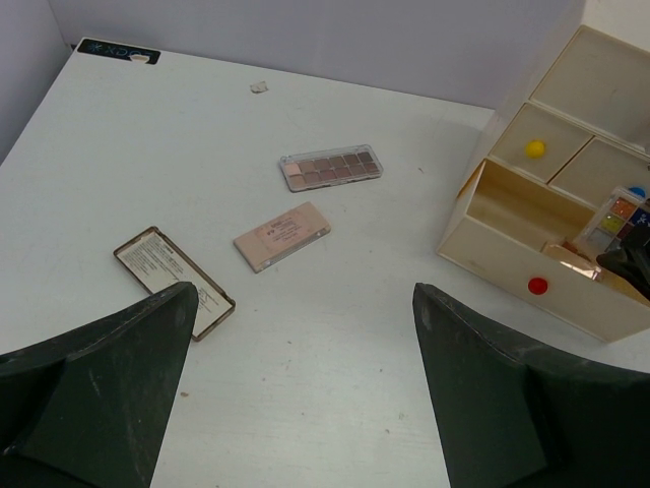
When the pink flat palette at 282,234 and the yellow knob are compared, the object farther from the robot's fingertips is the yellow knob.
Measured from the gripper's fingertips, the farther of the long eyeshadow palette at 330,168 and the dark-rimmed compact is the long eyeshadow palette.
